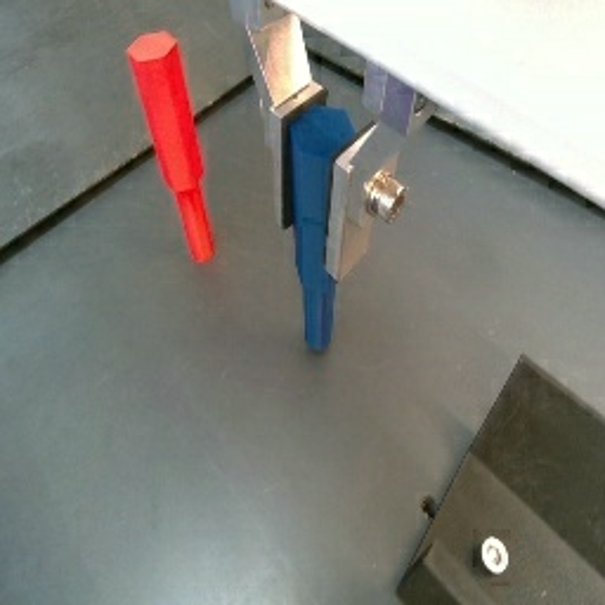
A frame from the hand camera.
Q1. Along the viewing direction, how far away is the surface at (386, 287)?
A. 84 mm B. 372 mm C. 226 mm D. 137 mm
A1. C

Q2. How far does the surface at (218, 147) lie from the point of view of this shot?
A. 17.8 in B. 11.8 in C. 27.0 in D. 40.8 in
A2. B

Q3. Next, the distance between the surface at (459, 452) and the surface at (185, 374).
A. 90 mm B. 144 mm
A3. B

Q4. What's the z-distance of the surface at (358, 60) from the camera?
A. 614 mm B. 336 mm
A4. B

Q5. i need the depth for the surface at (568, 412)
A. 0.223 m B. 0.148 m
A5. B

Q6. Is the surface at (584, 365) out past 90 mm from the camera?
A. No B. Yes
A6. B

